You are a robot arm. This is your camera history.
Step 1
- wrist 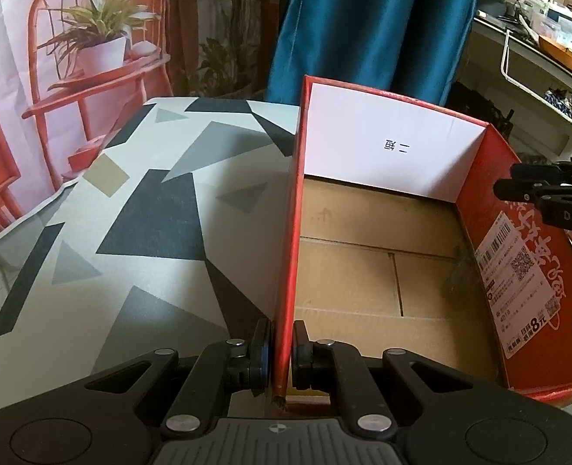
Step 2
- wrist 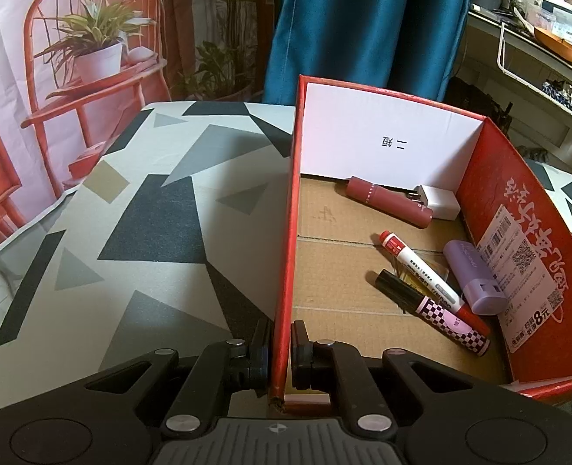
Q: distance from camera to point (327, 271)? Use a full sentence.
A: In this image, the depth of point (327, 271) is roughly 29.4 cm.
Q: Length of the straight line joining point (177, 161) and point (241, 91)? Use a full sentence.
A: A straight line from point (177, 161) to point (241, 91) would be 88.3 cm long.
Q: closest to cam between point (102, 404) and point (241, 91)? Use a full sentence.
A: Between point (102, 404) and point (241, 91), the one that comes first in depth is point (102, 404).
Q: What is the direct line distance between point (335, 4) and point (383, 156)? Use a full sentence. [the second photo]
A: The real-world distance between point (335, 4) and point (383, 156) is approximately 27.7 cm.
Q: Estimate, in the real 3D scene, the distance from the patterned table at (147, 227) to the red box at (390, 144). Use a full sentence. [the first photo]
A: Going straight from the patterned table at (147, 227) to the red box at (390, 144) covers 28.1 cm.
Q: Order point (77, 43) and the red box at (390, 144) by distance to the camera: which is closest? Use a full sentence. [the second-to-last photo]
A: When point (77, 43) and the red box at (390, 144) are compared by distance to the camera, the closer is the red box at (390, 144).
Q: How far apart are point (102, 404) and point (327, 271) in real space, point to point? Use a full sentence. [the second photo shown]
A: The vector from point (102, 404) to point (327, 271) has a length of 25.0 cm.
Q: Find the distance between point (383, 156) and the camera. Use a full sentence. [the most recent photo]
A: The depth of point (383, 156) is 35.7 cm.
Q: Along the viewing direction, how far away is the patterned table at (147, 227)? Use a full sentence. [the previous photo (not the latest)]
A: From the lens, the patterned table at (147, 227) is about 31.1 cm away.
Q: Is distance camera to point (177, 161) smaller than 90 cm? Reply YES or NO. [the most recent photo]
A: YES
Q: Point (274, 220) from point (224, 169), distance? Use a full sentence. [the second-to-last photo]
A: As the crow flies, point (274, 220) to point (224, 169) is 10.5 cm.
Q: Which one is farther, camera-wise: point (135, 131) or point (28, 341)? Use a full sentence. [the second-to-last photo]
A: Comparing point (135, 131) with point (28, 341), the object at greater depth is point (135, 131).
